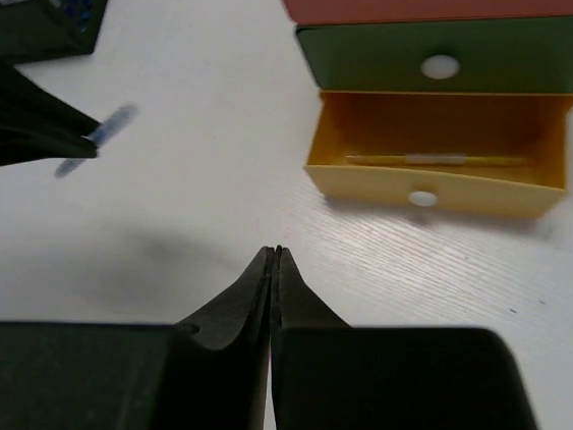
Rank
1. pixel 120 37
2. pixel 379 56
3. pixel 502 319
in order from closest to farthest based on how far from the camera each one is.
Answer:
pixel 379 56 → pixel 502 319 → pixel 120 37

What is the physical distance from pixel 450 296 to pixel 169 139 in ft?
1.099

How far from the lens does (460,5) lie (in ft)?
0.700

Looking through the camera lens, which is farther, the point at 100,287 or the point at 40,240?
the point at 40,240

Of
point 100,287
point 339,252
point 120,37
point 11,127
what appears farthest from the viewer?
point 120,37

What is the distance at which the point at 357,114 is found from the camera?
1.269 feet

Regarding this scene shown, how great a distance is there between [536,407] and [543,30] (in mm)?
251

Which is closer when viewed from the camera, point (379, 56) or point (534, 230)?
point (379, 56)

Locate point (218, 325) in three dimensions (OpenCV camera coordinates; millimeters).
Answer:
(-13, 22, 79)

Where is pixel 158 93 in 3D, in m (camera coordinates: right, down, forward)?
(-0.155, -0.147, 0.483)

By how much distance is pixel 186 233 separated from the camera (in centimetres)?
41.0

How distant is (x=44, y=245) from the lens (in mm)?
463

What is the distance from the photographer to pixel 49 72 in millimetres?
558

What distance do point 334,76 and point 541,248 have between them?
211 mm

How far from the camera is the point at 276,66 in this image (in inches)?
17.38

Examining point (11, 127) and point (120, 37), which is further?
point (120, 37)

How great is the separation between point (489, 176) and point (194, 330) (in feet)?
1.065

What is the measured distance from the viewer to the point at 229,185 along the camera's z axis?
41.2 cm

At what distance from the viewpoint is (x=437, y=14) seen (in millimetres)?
223

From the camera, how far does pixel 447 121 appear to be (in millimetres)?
357

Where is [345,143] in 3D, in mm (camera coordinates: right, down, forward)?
(57, -69, 382)

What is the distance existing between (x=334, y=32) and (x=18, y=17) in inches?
17.41

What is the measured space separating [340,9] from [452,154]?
6.78 inches
